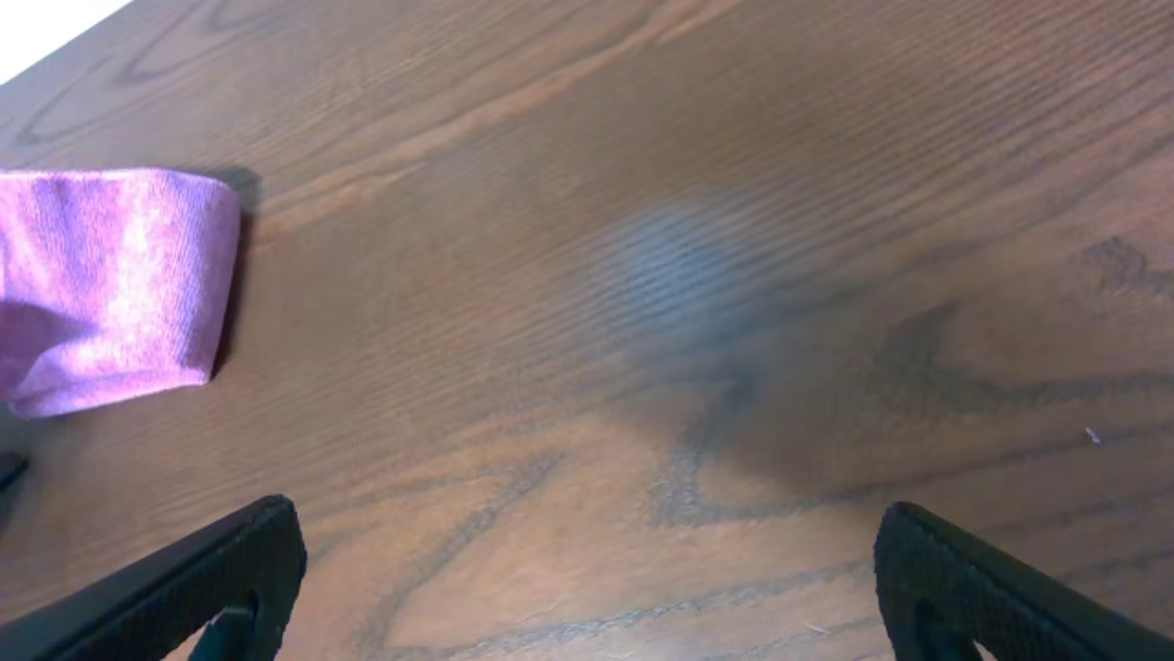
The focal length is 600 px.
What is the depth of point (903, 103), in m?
0.244
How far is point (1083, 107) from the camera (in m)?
0.220
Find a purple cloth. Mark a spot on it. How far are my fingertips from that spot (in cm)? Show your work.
Where the fingertips would meet: at (580, 546), depth ≈ 9.5 cm
Purple cloth: at (116, 237), depth ≈ 33.3 cm
Ahead = object depth - fingertip depth = 33.3 - 9.5 = 23.8 cm
Right of the fingertips ≈ -26.3 cm
Down from the fingertips ≈ -8.6 cm
Straight-line distance = sqrt(ahead^2 + right^2 + down^2) = sqrt(23.8^2 + (-26.3)^2 + (-8.6)^2) = 36.5 cm
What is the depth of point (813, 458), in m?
0.209
